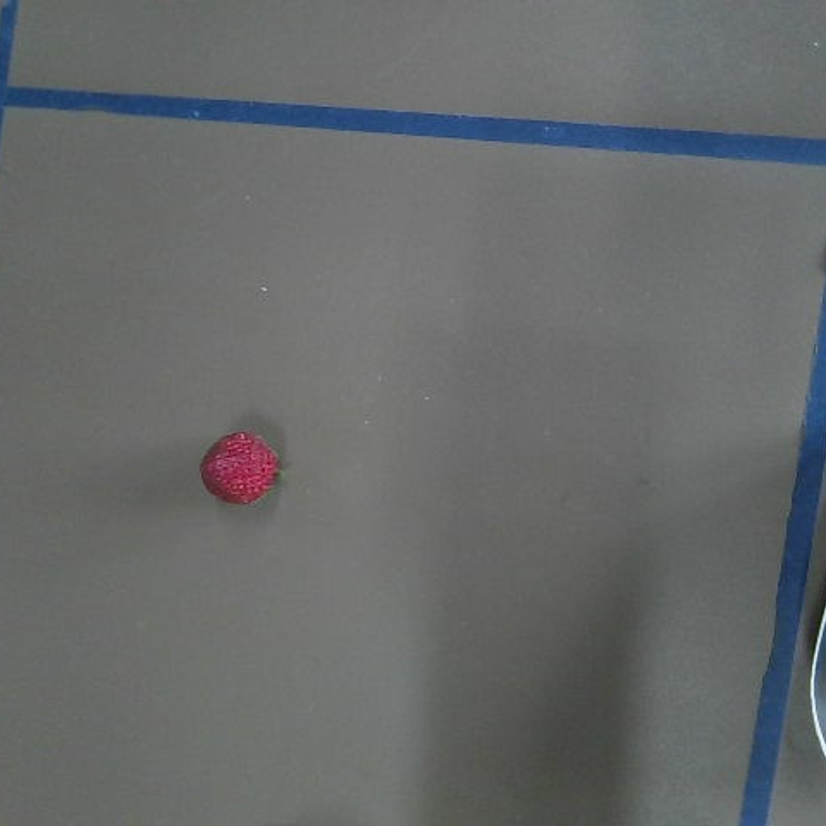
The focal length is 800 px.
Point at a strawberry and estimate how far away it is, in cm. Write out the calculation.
Location: (240, 468)
Opposite edges: (214, 494), (265, 443)
Apparent size = sqrt((265 - 214)^2 + (494 - 443)^2) = 72 px
Physical size: about 3.0 cm
Depth = focal length * physical size / apparent size = 800 * 3.0 / 72 = 33.3 cm
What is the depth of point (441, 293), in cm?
34.1
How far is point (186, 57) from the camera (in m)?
0.368
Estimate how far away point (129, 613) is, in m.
0.374
